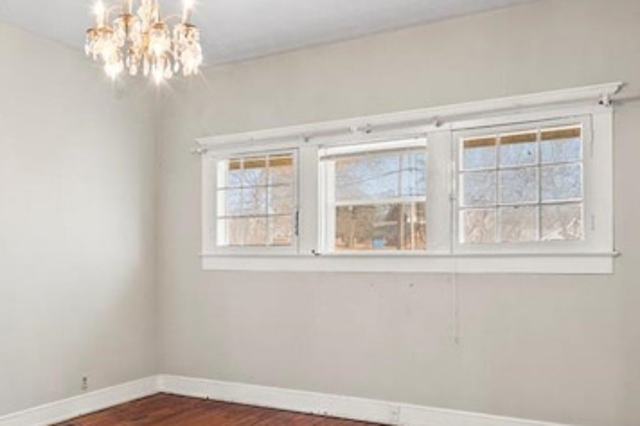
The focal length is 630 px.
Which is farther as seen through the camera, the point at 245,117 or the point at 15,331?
the point at 245,117

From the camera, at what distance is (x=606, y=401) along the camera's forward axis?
417cm

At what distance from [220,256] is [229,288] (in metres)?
0.29

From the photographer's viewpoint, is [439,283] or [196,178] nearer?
[439,283]

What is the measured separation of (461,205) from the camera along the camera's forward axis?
15.4 ft

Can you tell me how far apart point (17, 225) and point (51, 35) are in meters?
1.44

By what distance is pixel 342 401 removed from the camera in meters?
4.92

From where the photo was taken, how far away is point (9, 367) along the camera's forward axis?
4.18 meters

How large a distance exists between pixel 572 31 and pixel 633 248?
4.74 ft

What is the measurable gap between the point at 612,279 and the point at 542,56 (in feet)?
4.99

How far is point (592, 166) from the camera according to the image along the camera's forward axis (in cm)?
431

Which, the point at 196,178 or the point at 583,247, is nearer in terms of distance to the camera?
the point at 583,247

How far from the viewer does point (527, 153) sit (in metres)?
4.52

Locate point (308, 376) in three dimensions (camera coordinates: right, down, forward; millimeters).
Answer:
(-102, 1324, 5068)

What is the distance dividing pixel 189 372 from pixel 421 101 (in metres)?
3.01

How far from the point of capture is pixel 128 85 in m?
5.43

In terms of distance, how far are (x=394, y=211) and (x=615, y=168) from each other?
1453mm

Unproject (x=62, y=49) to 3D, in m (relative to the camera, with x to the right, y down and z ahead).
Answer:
(-2.00, -1.26, 4.80)

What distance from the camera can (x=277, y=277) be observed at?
207 inches

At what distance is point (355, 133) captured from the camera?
501 centimetres

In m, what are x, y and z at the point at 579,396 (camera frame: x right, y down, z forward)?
(1.65, 1.19, 4.24)
